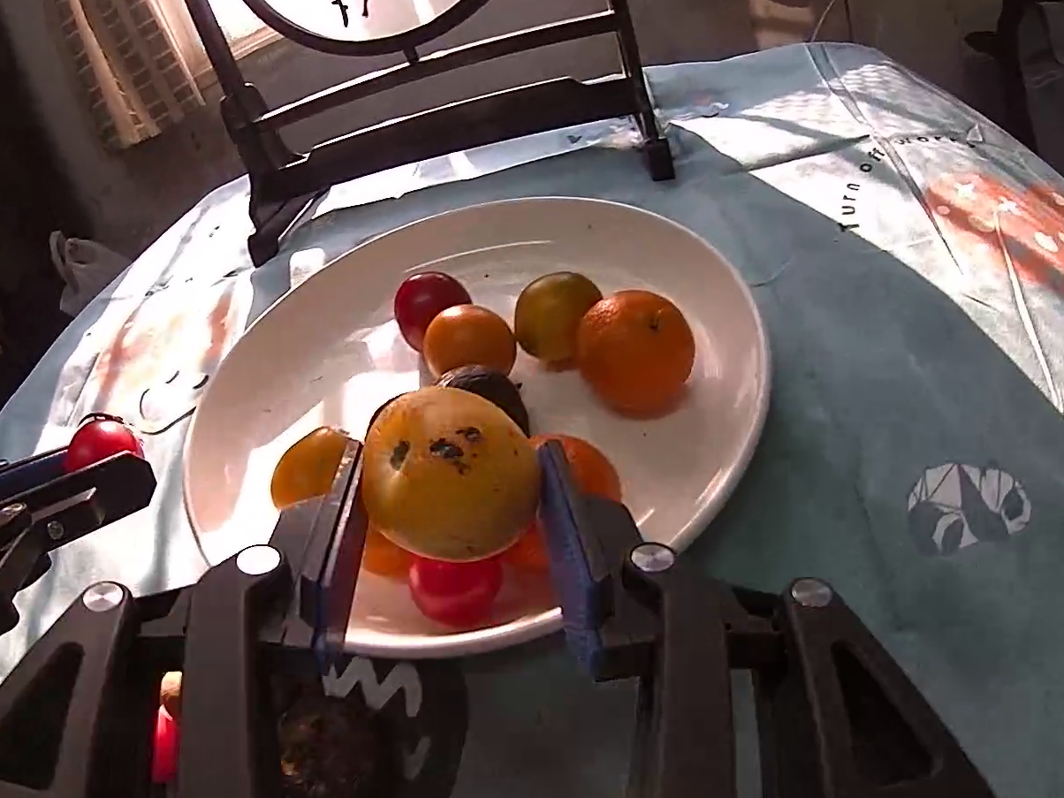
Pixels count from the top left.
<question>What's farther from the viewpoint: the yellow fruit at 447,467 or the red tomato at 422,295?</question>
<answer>The more distant is the red tomato.</answer>
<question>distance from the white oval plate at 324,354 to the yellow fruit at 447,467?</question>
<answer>Roughly 8 inches.</answer>
